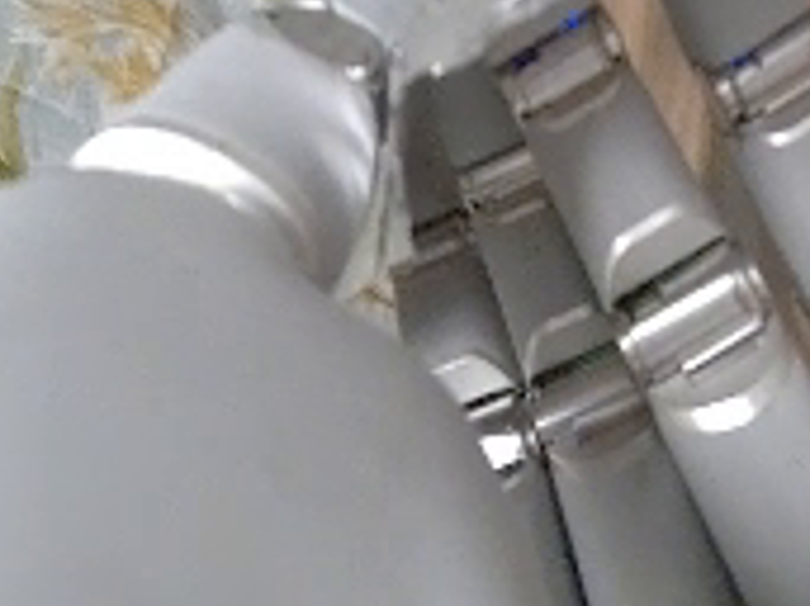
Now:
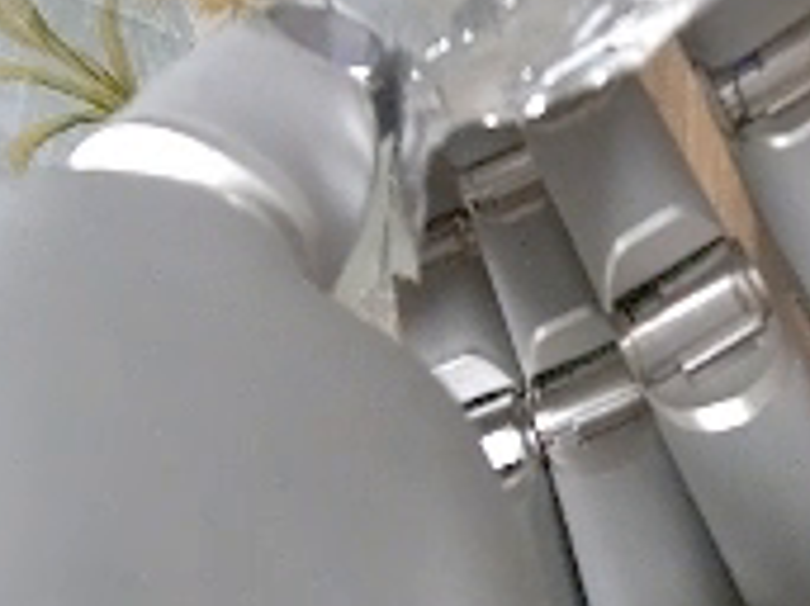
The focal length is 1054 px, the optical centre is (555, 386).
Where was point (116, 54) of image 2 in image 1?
[7, 133]
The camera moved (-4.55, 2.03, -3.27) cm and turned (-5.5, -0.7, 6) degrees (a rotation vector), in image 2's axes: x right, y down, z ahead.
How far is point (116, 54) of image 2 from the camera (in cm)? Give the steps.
In image 1: (7, 133)
Lens distortion: small, but non-square pixels can throw off triangulation
Depth ~ 50.6 cm
